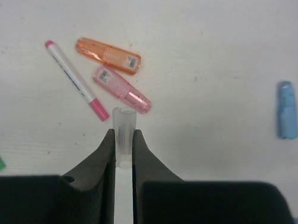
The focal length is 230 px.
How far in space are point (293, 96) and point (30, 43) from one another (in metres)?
0.37

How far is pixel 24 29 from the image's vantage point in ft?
0.92

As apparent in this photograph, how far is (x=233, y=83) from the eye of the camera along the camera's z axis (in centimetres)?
33.8

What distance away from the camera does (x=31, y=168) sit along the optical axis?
0.29m

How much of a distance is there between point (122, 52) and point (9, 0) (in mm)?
154

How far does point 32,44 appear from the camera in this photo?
11.19 inches

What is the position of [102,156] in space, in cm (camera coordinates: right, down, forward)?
(-2.1, 2.0, 10.2)

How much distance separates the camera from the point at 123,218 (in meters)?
0.32

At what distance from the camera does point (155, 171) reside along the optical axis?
0.09 metres

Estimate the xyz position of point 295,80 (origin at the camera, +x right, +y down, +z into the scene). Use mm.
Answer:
(219, -47, 357)

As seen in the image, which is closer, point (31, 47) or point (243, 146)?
point (31, 47)

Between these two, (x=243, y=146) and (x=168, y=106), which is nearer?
(x=168, y=106)

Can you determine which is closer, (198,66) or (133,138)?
(133,138)

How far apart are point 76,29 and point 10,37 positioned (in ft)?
0.27

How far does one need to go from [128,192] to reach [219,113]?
16.9 centimetres

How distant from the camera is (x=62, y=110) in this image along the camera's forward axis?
29.5cm

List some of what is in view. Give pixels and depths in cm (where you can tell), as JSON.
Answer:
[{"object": "clear cap", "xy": [124, 121]}, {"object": "pink highlighter", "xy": [121, 89], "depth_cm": 29.5}, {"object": "light-blue highlighter", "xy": [287, 110], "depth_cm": 34.5}, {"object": "pink-ended pen", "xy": [77, 81], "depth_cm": 28.9}, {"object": "orange highlighter", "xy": [107, 55], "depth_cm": 29.1}]

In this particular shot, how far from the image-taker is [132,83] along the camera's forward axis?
311 mm
